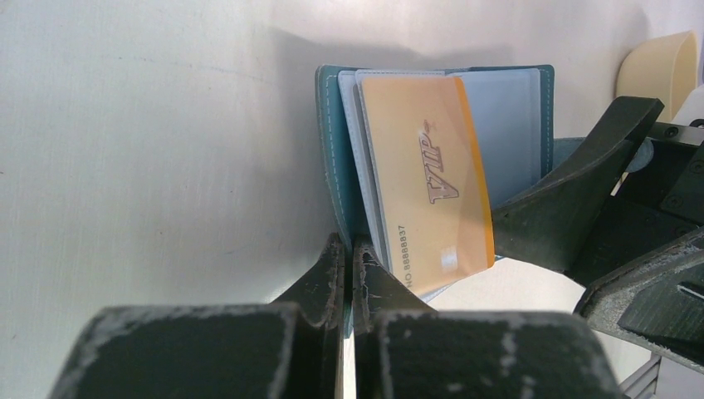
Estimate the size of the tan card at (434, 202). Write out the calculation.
True span ≈ 8.4 cm
Opposite edges: (413, 77), (448, 284)
Span in the image = √((448 − 413)² + (284 − 77)²) = 210 px
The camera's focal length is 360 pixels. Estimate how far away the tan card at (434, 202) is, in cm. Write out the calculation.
Depth = focal length × true span ÷ span in the image = 360 × 8.4 ÷ 210 = 14.4 cm
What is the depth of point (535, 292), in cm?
28.3
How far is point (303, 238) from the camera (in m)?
0.144
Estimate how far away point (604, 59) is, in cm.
32.2
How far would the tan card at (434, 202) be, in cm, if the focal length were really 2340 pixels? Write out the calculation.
Depth = focal length × true span ÷ span in the image = 2340 × 8.4 ÷ 210 = 93.6 cm
